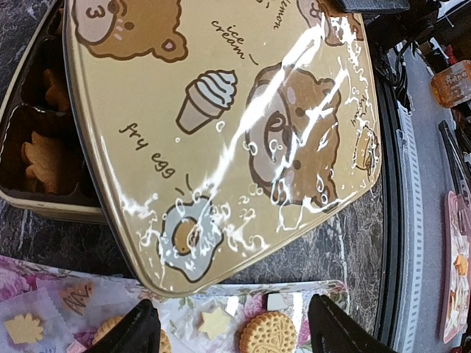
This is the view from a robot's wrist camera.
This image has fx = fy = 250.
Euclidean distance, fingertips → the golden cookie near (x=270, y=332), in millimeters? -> 90 millimeters
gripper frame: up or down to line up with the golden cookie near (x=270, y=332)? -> down
